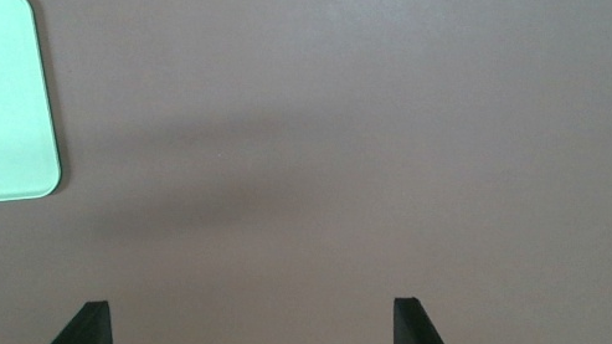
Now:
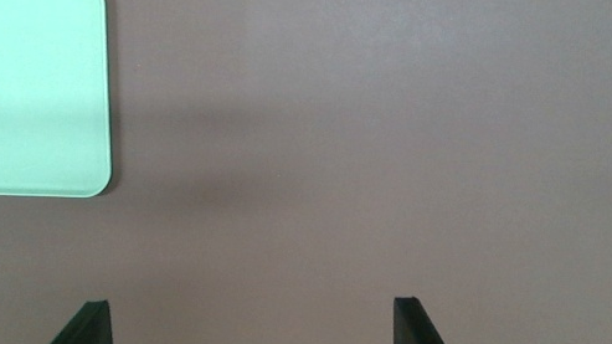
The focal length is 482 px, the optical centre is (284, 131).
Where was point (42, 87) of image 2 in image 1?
out of view
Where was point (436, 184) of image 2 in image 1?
[370, 145]
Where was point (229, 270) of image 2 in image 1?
[184, 251]
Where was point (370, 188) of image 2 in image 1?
[307, 156]
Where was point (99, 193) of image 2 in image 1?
[52, 191]
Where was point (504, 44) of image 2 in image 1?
[416, 2]
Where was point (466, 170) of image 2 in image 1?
[396, 129]
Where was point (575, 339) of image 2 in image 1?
[524, 279]
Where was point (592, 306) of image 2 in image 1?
[536, 245]
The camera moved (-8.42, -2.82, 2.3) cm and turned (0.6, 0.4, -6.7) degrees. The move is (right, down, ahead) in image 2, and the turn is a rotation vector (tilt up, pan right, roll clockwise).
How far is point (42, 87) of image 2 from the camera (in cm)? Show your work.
Same point in image 1: out of view, so can't triangulate
Estimated depth ≈ 57.9 cm
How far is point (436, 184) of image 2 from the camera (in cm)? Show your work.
Same point in image 1: (370, 145)
Lens distortion: small
Corrected for the turn = (370, 145) rotated by (-0.6, -0.4, 6.7) degrees = (364, 160)
Shift in x = 364 − 436 = -72 px
Pixels from centre = 364 − 284 = 80 px
Depth = (focal length × move right − pixels from centre × move ahead) / shift = (482 × (-8.42) − 80 × 2.3) / (-72) = (-4058.44 − 184) / (-72) = -4242.44 / (-72) = 58.9 cm
